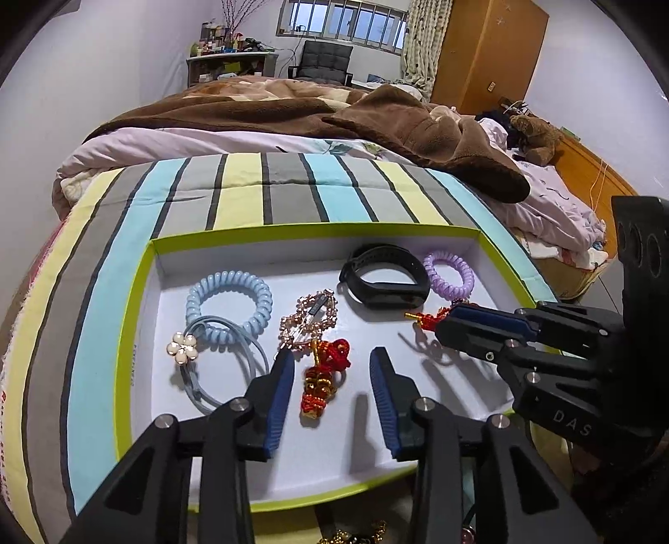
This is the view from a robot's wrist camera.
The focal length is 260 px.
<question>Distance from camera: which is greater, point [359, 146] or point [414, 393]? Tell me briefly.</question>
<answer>Looks like point [359, 146].</answer>
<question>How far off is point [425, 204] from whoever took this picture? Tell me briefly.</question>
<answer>About 301 mm from the camera.</answer>
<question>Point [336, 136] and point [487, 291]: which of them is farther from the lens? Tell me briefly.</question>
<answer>Probably point [336, 136].</answer>
